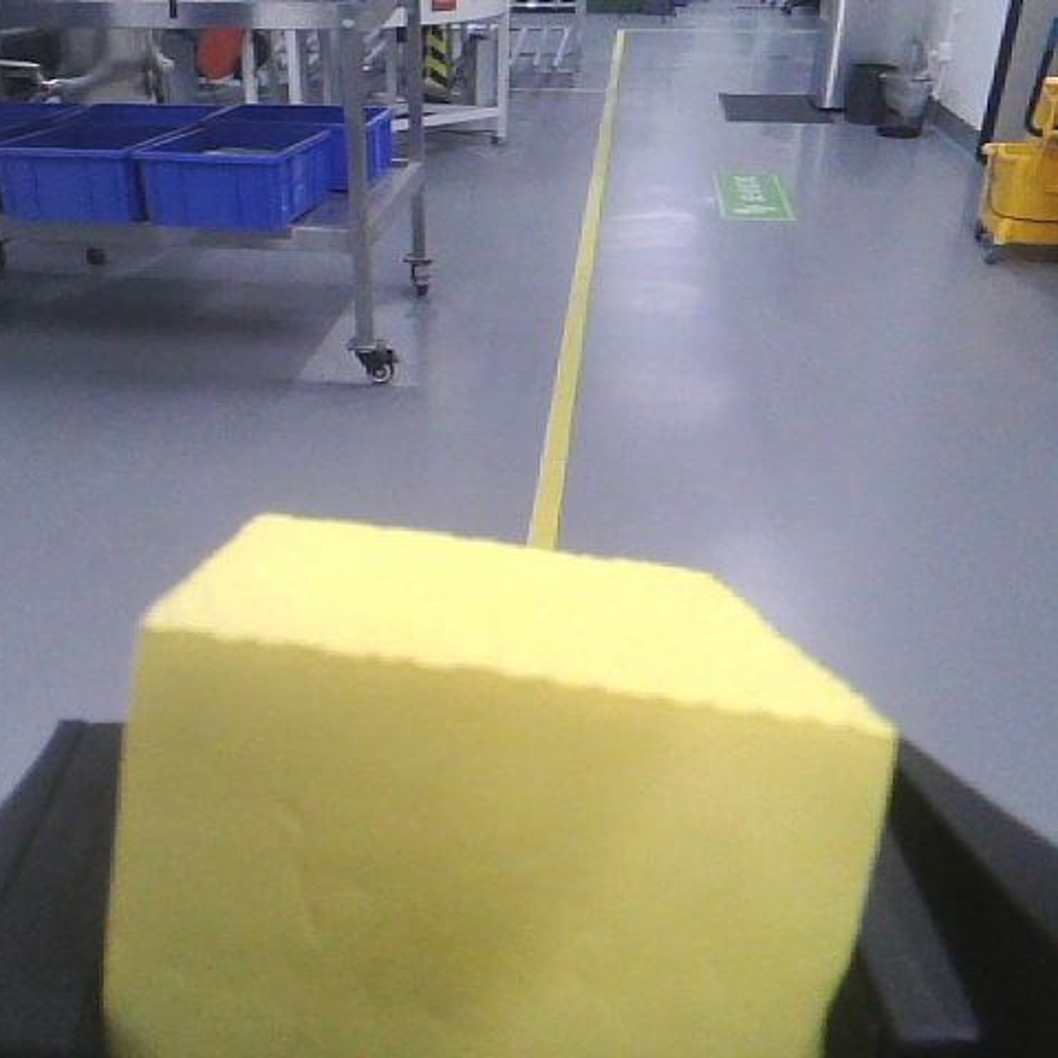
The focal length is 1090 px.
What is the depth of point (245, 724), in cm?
7.3
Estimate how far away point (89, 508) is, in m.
2.181
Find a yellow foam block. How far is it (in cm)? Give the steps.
Location: (466, 799)
Edge pixels: (122, 779), (872, 847)
Apparent size = √((872 − 122)² + (847 − 779)²) = 753 px
Real size ≈ 5.3 cm
Distance from the camera = focal length × real size / apparent size = 1090 × 5.3 / 753 = 7.7 cm
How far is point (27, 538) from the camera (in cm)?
208.4
